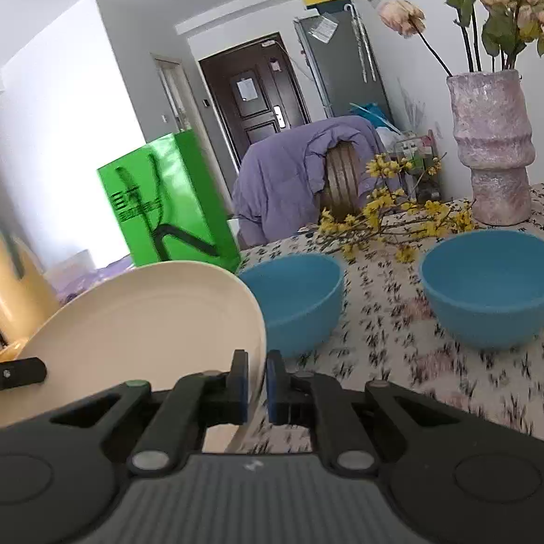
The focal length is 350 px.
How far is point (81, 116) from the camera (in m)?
2.539
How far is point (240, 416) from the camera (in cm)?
9.0
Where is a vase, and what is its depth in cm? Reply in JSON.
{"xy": [492, 124], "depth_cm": 37.6}
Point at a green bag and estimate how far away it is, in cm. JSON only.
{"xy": [164, 198], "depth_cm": 55.5}
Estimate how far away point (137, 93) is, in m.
2.585
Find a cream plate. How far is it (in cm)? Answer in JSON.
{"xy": [159, 323], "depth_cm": 21.4}
